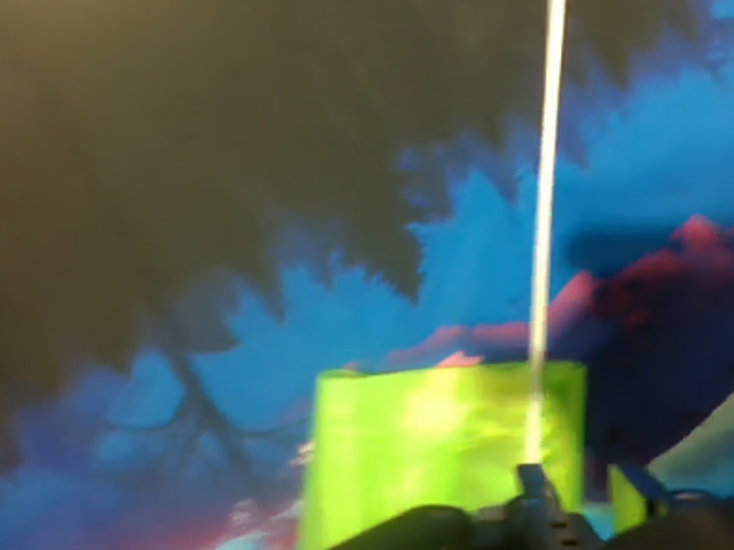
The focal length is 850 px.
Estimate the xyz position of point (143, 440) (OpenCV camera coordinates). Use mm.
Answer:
(-147, 109, 576)

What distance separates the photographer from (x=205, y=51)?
52.6cm

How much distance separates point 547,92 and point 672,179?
0.094 m

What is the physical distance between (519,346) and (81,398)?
288 millimetres

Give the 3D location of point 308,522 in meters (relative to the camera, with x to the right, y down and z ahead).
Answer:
(-0.039, 0.166, 0.572)

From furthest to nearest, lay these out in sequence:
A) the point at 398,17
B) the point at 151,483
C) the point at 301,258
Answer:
the point at 151,483, the point at 301,258, the point at 398,17

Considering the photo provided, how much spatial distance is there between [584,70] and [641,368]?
191mm

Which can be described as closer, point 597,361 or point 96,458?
point 597,361

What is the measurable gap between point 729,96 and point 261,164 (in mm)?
287

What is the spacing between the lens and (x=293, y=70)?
0.522 m

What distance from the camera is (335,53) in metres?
0.517

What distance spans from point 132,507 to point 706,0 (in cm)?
48.6

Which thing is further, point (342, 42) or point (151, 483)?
point (151, 483)

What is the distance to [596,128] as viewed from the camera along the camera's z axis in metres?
0.508

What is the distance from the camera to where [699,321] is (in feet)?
1.712

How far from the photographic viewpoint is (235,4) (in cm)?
51.9

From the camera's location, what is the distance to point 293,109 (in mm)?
526

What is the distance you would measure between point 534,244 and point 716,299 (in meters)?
0.120

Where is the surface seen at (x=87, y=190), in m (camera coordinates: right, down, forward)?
(-0.174, -0.053, 0.550)

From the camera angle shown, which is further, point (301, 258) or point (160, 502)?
point (160, 502)

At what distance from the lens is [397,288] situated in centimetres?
53.8

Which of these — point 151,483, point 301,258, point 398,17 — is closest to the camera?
point 398,17

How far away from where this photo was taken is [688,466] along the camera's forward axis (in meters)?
0.539
